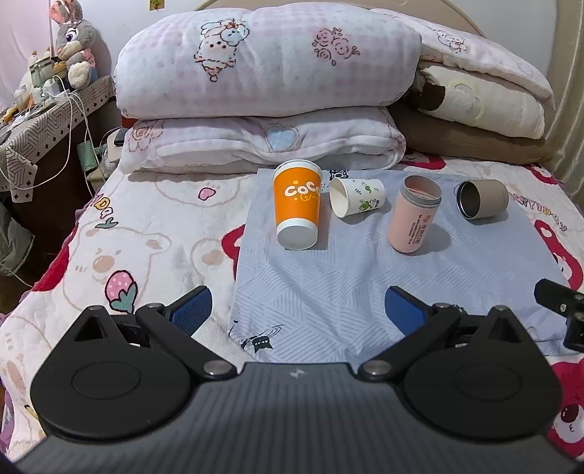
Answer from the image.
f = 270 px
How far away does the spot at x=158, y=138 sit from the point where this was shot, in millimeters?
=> Relative to the camera, the spot at x=158, y=138 sits at a depth of 479 millimeters.
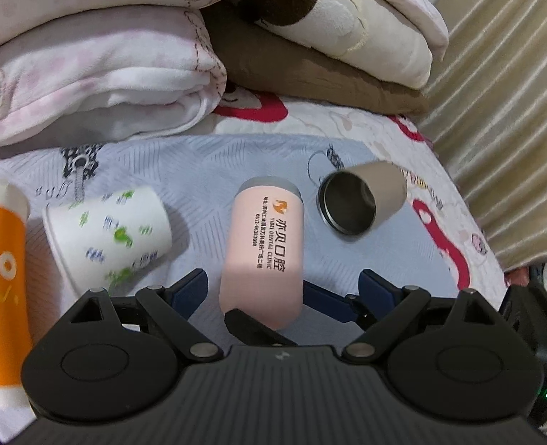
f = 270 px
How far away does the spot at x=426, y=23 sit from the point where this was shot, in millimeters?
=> Relative to the camera, the spot at x=426, y=23 sits at a depth of 394 millimeters.
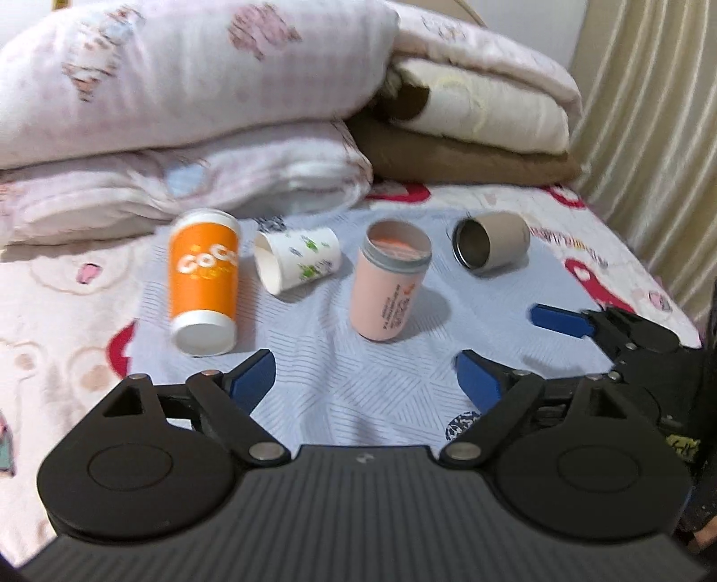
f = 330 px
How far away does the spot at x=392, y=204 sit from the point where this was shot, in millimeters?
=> Relative to the camera, the spot at x=392, y=204 sits at a depth of 557 millimeters.
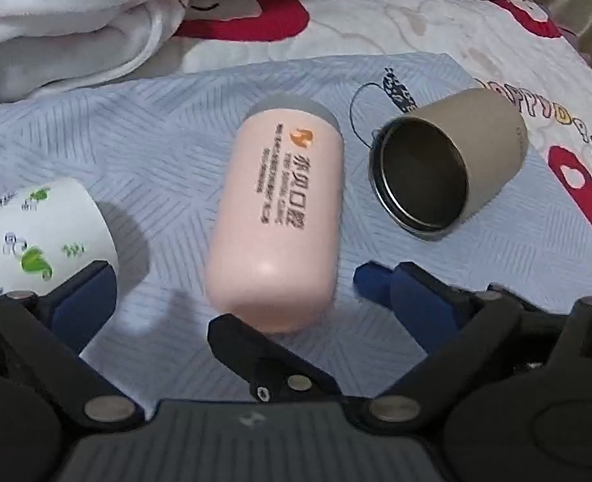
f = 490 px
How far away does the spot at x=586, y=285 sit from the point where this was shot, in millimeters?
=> Relative to the camera, the spot at x=586, y=285 sits at a depth of 353 millimeters.
